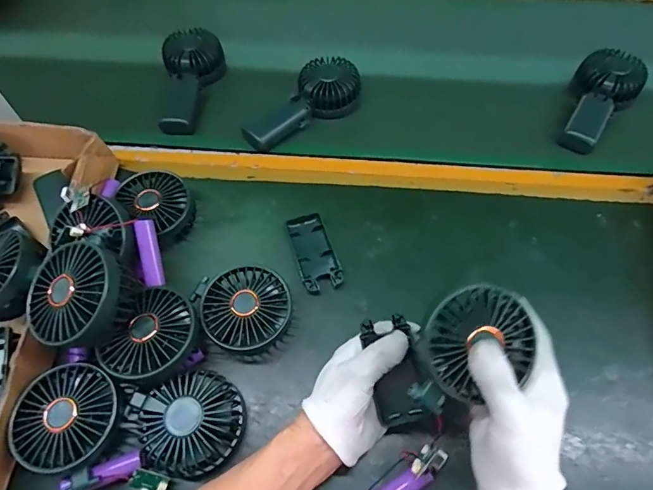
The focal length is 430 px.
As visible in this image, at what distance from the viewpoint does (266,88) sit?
69.1 cm

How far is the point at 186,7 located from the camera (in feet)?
2.496

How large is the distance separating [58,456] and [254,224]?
11.13 inches

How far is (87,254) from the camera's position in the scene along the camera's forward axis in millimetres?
362

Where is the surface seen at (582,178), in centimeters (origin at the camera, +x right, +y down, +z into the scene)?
(32.0, -8.3, 53.4)

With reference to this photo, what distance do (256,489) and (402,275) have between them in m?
0.255

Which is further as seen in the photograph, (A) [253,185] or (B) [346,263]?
(A) [253,185]

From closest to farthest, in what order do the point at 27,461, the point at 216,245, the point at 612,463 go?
the point at 27,461 → the point at 612,463 → the point at 216,245

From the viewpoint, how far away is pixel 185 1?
30.16 inches

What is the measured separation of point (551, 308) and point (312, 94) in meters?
0.393

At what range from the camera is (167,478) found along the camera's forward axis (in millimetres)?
365

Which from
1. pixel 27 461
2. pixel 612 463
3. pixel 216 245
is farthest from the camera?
pixel 216 245

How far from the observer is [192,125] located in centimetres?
57.6

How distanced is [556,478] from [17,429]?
1.385 feet

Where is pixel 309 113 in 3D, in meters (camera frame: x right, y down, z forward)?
(-0.024, -0.181, 0.586)

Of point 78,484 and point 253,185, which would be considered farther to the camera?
point 253,185

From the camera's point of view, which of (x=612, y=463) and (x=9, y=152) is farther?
(x=9, y=152)

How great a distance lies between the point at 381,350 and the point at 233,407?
5.73 inches

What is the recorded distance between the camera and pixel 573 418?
1.321 feet

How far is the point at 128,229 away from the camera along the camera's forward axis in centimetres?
41.0

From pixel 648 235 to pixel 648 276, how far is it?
0.053m

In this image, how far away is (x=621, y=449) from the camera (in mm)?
389

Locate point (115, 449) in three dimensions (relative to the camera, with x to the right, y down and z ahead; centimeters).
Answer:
(-19.0, 18.5, 38.5)
